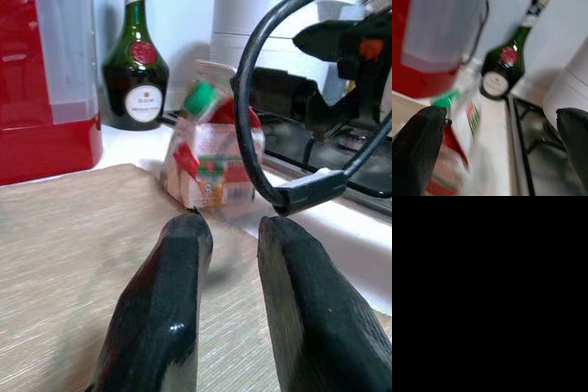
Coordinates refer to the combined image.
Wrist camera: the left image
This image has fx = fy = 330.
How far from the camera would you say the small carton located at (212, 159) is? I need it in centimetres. The small carton located at (212, 159) is at a depth of 27 cm.
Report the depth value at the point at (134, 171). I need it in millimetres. The point at (134, 171) lies at roughly 359 mm from the camera.
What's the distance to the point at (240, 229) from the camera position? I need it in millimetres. The estimated depth of the point at (240, 229) from the camera is 262 mm.
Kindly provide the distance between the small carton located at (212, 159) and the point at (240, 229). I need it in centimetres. Between the small carton located at (212, 159) and the point at (240, 229), the distance is 6 cm.
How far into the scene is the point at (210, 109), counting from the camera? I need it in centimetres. The camera is separated from the point at (210, 109) by 26 cm.
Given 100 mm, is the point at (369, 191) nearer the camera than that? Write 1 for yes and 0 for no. 0
